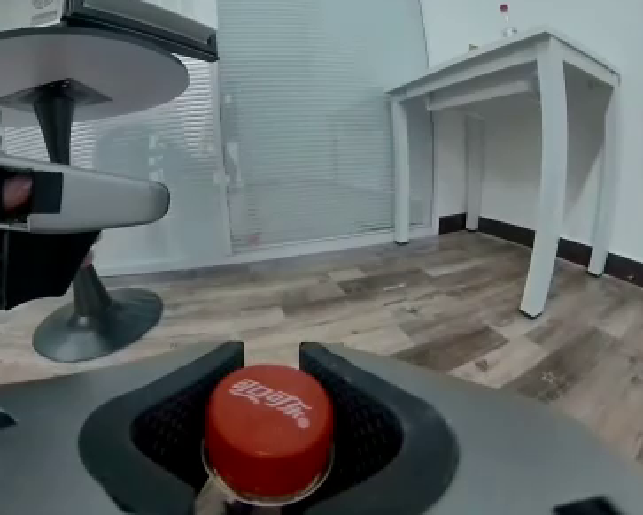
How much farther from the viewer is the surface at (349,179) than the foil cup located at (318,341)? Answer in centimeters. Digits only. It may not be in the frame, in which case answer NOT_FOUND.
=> NOT_FOUND
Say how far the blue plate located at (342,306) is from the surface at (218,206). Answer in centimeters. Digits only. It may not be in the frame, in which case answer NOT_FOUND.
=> NOT_FOUND
The surface at (245,176) — depth? Answer in centimeters. Digits only.
=> 106.8
Does the bottle located at (266,436) appear closer to the camera than the surface at (100,167) in this picture? True or false? It may not be in the frame, in which case answer NOT_FOUND.
=> True
